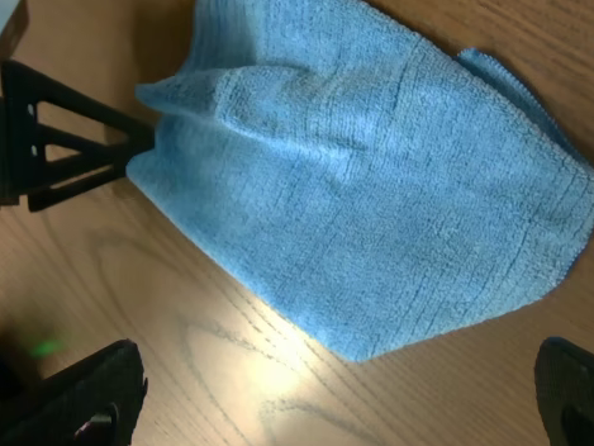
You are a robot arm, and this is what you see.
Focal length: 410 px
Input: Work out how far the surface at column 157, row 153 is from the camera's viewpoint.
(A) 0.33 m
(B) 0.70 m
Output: (A) 0.33 m
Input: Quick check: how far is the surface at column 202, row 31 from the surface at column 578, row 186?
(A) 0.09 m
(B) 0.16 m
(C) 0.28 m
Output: (C) 0.28 m
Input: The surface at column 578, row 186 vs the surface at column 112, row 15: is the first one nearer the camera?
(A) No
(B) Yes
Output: (B) Yes
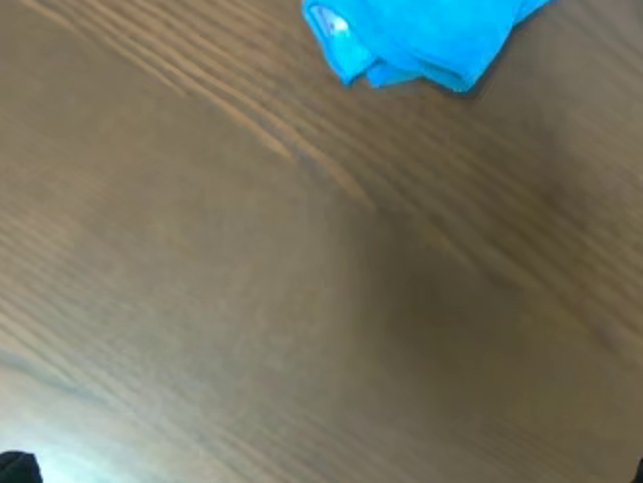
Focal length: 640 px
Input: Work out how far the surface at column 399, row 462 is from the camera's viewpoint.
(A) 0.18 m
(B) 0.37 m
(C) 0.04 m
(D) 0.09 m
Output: (B) 0.37 m
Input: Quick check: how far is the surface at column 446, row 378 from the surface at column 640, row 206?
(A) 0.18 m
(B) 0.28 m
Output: (A) 0.18 m
